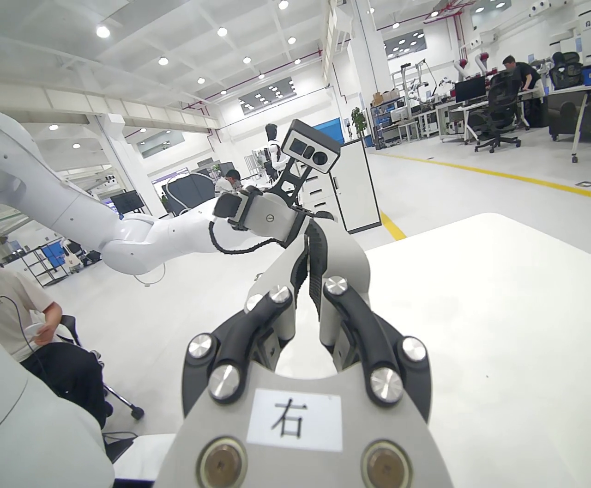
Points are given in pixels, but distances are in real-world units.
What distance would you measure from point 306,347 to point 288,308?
0.333 meters

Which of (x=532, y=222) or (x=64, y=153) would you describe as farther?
(x=64, y=153)

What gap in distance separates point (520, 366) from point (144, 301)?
3535 mm

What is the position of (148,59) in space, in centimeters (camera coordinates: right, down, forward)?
(-298.2, -342.9, 417.4)

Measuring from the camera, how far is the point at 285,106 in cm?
648.7

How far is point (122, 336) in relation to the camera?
219.5 centimetres

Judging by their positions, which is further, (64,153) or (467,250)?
(64,153)

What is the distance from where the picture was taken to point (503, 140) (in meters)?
3.291

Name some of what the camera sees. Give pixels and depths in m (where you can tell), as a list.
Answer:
- seated person (27,314)
- table (485,287): 0.331 m

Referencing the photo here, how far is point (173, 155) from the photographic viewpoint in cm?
631.5

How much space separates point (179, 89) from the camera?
5704 mm

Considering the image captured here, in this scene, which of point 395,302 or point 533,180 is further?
point 533,180

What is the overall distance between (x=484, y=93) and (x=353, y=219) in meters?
3.833

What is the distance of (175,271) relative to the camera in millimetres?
3495

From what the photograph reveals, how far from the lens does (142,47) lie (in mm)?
3810

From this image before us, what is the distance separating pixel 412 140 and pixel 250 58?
479.0 centimetres

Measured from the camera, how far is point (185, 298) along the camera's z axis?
8.325 feet

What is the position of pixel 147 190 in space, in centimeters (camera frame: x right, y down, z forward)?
(-339.1, -92.2, 491.6)
